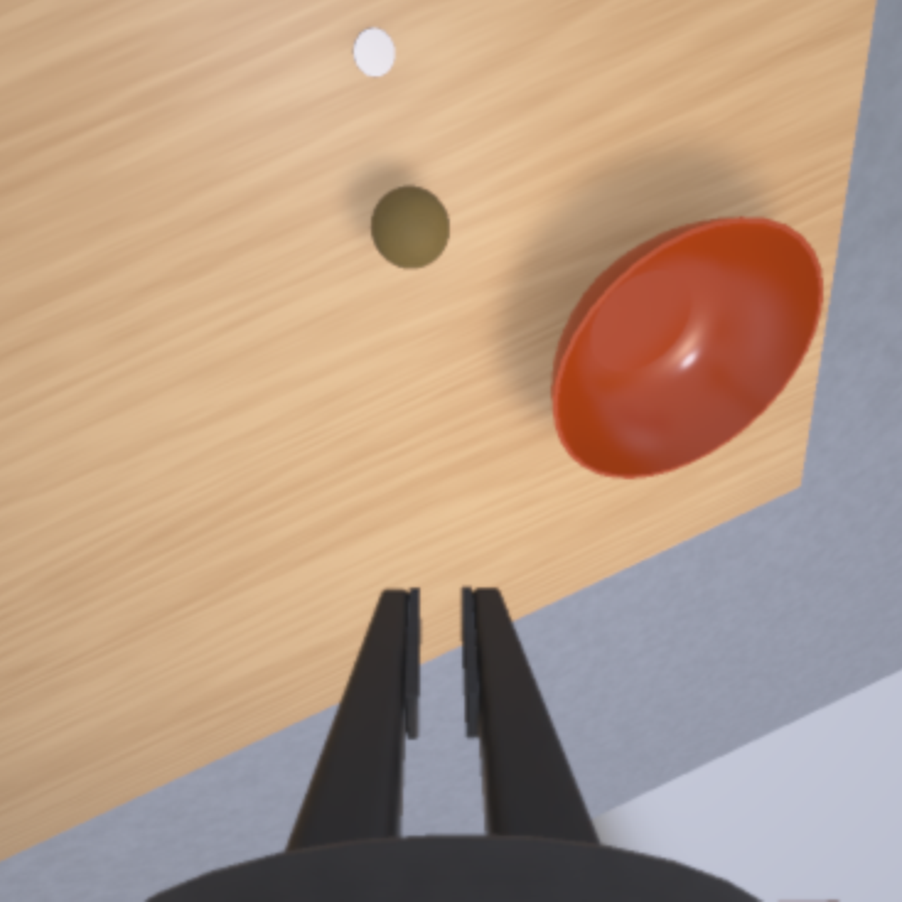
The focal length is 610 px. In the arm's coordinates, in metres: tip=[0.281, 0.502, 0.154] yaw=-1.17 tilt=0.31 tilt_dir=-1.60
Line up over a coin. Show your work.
Coin: at (374, 52)
Spot straight below the gripper: (302, 216)
Offset right in the picture ≈ 0.041 m
Offset up in the picture ≈ 0.069 m
Picture right, in the arm's axes = (cos(yaw), sin(yaw)) = (cos(-1.17), sin(-1.17)) = (0.390, -0.921)
Picture up, in the arm's axes = (-sin(yaw), cos(yaw)) = (0.921, 0.390)
Move = offset right * picture right + offset up * picture up = 0.041 * (0.390, -0.921) + 0.069 * (0.921, 0.390) = (0.080, -0.011) m
Goal = tip + move = (0.281, 0.502) + (0.080, -0.011) = (0.361, 0.491) m
Distance to move = sqrt(0.080^2 + (-0.011)^2) = 0.081 m
Lined up before the move (within 0.02 m)? 0.081 >= 0.02, so no
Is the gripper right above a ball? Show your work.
Ball: at (411, 227)
Spot straight below the gripper: (302, 216)
Offset right in the picture ≈ 0.047 m
Offset up in the picture ≈ 0.003 m
Picture right, in the arm's axes = (cos(yaw), sin(yaw)) = (cos(-1.17), sin(-1.17)) = (0.390, -0.921)
Picture up, in the arm's axes = (-sin(yaw), cos(yaw)) = (0.921, 0.390)
Move = offset right * picture right + offset up * picture up = 0.047 * (0.390, -0.921) + 0.003 * (0.921, 0.390) = (0.021, -0.042) m
Goal = tip + move = (0.281, 0.502) + (0.021, -0.042) = (0.302, 0.460) m
Distance to move = sqrt(0.021^2 + (-0.042)^2) = 0.047 m
Lined up (within 0.02 m)? 0.047 >= 0.02, so no
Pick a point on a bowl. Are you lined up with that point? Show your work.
Bowl: at (684, 345)
Spot straight below the gripper: (302, 216)
Offset right in the picture ≈ 0.251 m
Offset up in the picture ≈ -0.114 m
Picture right, in the arm's axes = (cos(yaw), sin(yaw)) = (cos(-1.17), sin(-1.17)) = (0.390, -0.921)
Picture up, in the arm's axes = (-sin(yaw), cos(yaw)) = (0.921, 0.390)
Move = offset right * picture right + offset up * picture up = 0.251 * (0.390, -0.921) + (-0.114) * (0.921, 0.390) = (-0.007, -0.276) m
Goal = tip + move = (0.281, 0.502) + (-0.007, -0.276) = (0.274, 0.226) m
Distance to move = sqrt((-0.007)^2 + (-0.276)^2) = 0.276 m
Lined up (within 0.02 m)? 0.276 >= 0.02, so no
